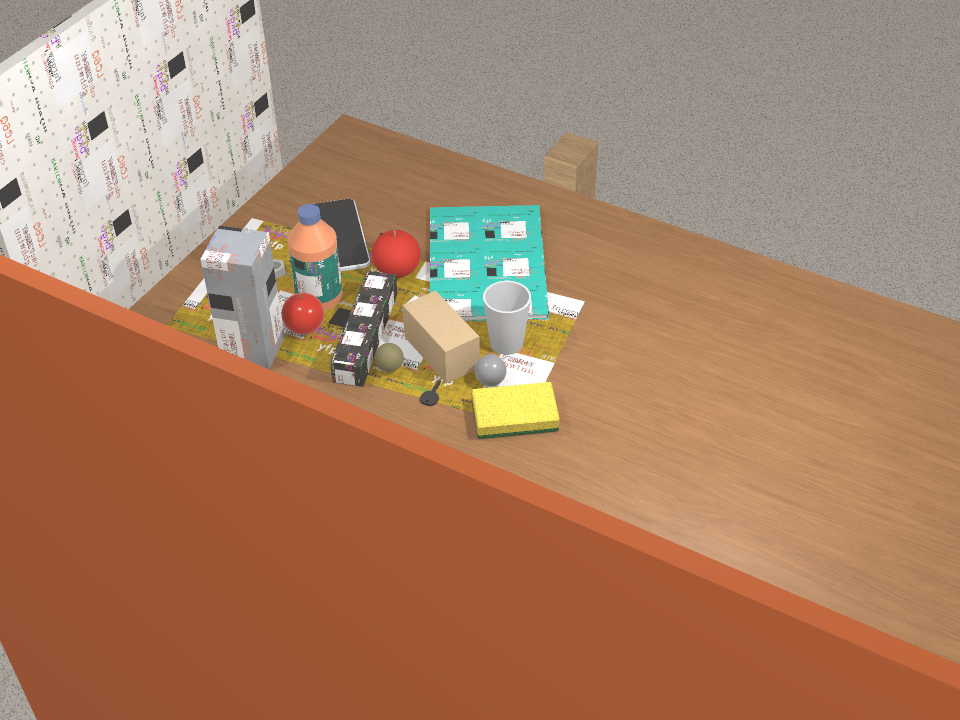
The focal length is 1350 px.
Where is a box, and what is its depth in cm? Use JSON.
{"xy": [364, 329], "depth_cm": 185.1}
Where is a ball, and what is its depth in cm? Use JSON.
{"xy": [389, 357], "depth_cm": 182.0}
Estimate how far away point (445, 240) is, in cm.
202.9
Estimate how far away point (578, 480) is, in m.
1.711
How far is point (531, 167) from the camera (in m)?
3.726
